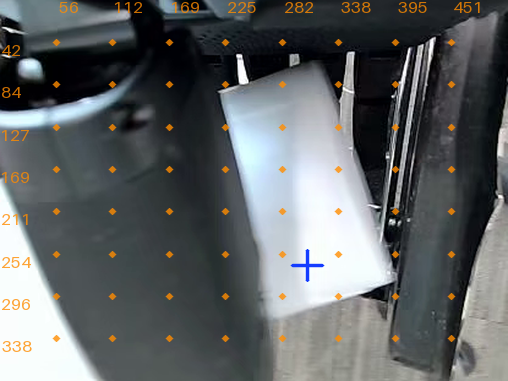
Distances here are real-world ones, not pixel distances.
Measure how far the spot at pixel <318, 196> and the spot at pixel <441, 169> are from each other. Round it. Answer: 0.04 meters
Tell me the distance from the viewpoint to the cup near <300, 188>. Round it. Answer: 0.11 meters
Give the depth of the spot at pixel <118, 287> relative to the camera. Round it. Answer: 0.06 meters
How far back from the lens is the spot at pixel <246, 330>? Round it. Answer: 0.07 meters
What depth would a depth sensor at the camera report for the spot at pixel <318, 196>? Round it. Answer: 0.11 meters
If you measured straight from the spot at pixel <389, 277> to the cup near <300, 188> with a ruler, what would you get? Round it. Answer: 0.04 meters
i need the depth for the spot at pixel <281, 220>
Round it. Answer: 0.11 meters
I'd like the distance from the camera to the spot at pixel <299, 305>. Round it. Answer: 0.11 meters
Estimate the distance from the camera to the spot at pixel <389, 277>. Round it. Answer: 0.11 meters
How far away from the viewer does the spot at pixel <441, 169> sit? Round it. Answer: 0.11 meters
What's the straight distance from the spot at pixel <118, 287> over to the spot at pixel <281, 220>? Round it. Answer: 0.06 meters
